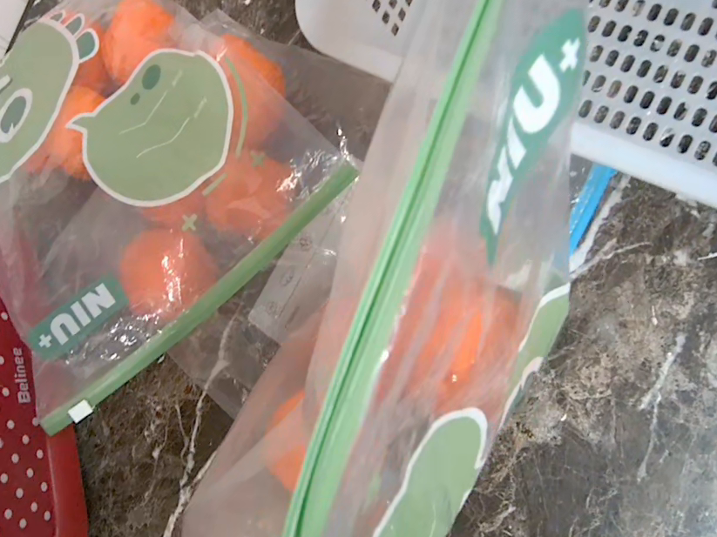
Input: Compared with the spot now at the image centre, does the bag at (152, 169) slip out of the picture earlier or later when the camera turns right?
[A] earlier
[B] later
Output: A
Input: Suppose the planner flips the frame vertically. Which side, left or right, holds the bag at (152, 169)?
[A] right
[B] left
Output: B
